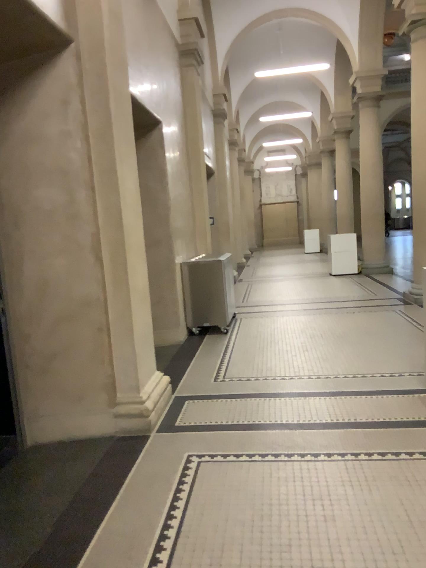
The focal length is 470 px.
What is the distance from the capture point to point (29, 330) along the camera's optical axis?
3250 millimetres

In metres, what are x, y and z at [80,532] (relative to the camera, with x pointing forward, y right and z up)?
(2.30, -0.66, -1.23)

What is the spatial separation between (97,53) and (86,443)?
8.96 feet

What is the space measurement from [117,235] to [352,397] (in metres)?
2.22

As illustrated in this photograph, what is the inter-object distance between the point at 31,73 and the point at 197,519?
9.53ft

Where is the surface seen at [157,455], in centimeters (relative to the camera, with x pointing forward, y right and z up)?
(303, -37, -112)

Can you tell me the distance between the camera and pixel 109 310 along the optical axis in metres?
3.36

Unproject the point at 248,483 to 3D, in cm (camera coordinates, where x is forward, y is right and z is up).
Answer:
(262, 19, -113)

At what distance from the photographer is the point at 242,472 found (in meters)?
2.74

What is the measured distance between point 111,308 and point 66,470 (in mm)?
1098

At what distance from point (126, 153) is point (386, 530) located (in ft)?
9.18

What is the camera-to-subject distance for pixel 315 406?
3613mm

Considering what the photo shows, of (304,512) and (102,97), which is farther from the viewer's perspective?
(102,97)

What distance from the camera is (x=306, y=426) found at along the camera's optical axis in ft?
10.8

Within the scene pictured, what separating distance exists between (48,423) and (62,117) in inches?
84.2

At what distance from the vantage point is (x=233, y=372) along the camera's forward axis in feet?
14.9

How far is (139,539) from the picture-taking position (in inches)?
87.2

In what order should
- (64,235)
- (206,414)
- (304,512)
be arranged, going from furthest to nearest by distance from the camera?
(206,414)
(64,235)
(304,512)

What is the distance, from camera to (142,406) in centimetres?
351

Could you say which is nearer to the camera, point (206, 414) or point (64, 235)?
point (64, 235)

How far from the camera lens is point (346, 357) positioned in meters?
4.74

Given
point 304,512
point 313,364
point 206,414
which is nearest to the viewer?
point 304,512

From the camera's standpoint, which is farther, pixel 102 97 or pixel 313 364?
pixel 313 364
